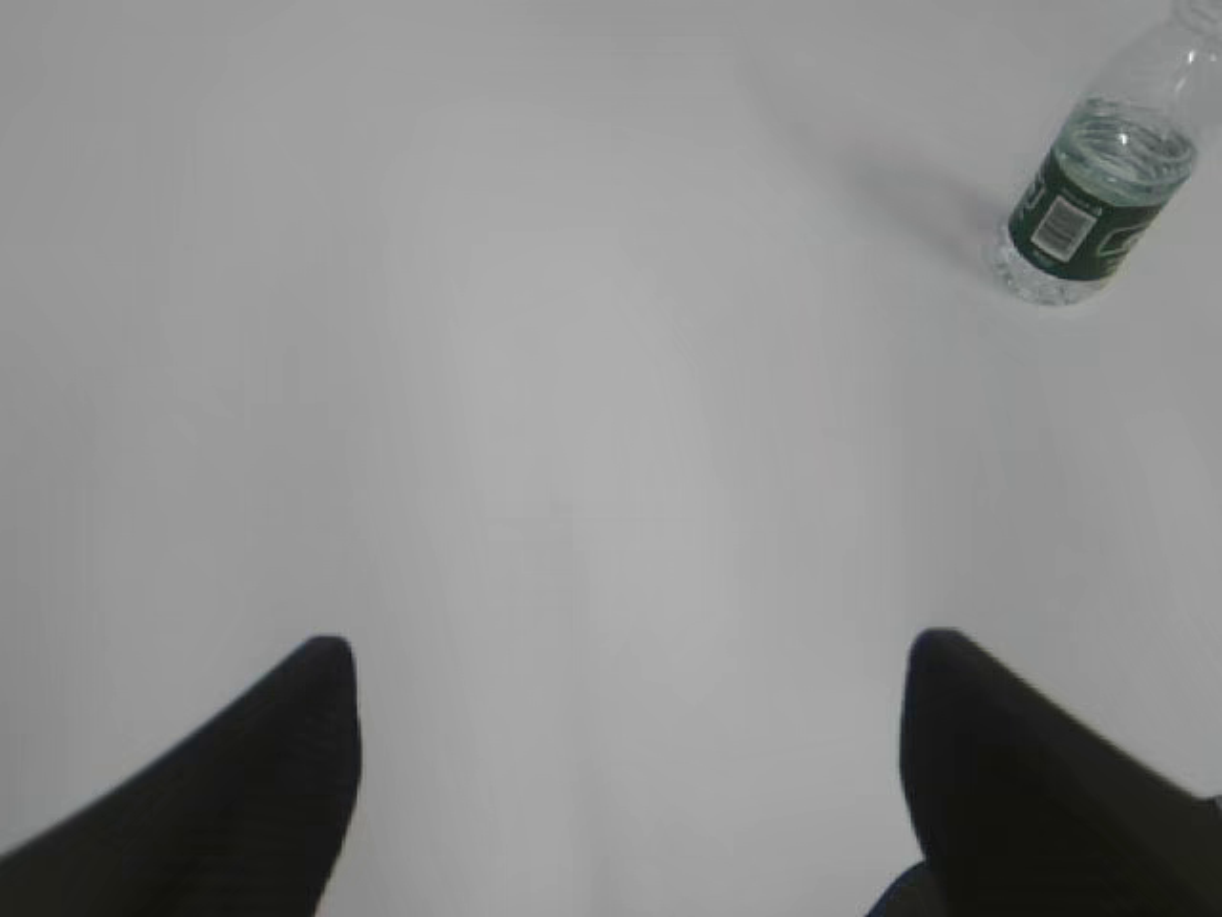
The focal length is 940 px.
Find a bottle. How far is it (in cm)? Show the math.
Position in the image: (1135, 134)
Edge pixels: (1070, 116), (1179, 186)
Size in the image = √((1179 − 1070)² + (186 − 116)²) = 130 px
Actual size ≈ 5.8 cm
Depth = focal length × actual size ÷ size in the image = 940 × 5.8 ÷ 130 = 41.9 cm
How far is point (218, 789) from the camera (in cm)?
8.3
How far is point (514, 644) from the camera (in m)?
0.40
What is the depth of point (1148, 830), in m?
0.08
